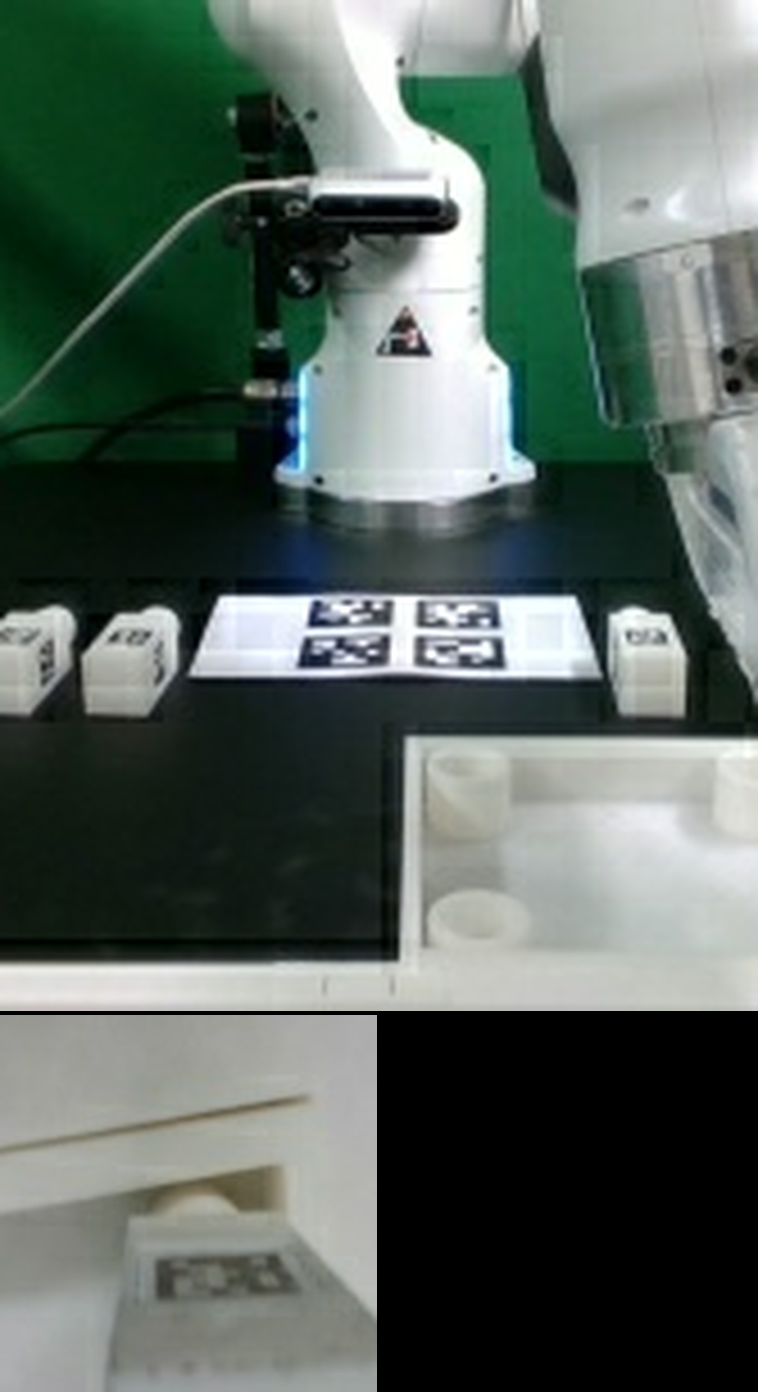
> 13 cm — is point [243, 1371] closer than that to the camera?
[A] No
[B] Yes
[B]
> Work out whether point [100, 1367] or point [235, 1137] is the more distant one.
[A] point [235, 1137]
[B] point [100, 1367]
[B]
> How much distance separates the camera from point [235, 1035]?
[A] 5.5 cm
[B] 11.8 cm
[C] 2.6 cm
[B]
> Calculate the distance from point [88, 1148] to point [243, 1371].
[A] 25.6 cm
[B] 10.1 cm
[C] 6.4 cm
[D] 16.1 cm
[C]
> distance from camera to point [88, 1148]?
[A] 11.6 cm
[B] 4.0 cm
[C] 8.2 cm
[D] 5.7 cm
[A]
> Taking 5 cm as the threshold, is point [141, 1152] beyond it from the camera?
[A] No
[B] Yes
[B]
